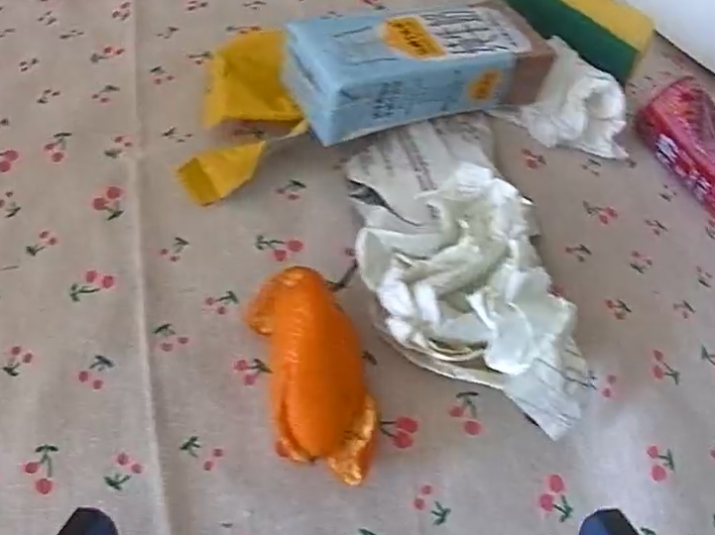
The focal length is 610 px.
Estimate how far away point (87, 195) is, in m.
0.240
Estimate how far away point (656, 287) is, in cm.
24.8
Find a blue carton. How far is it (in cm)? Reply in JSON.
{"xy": [403, 71], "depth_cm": 22.4}
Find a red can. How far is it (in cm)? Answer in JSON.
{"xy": [710, 151], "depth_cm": 25.4}
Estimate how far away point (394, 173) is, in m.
0.245
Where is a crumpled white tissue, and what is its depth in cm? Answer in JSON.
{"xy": [462, 284], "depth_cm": 20.1}
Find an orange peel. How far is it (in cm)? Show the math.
Location: (318, 374)
Opposite edges: (291, 267), (337, 479)
Size in pixels = √((337 − 291)² + (479 − 267)²) = 217 px
True size ≈ 7.2 cm
Distance = focal length × true size / size in pixels = 610 × 7.2 / 217 = 20.2 cm
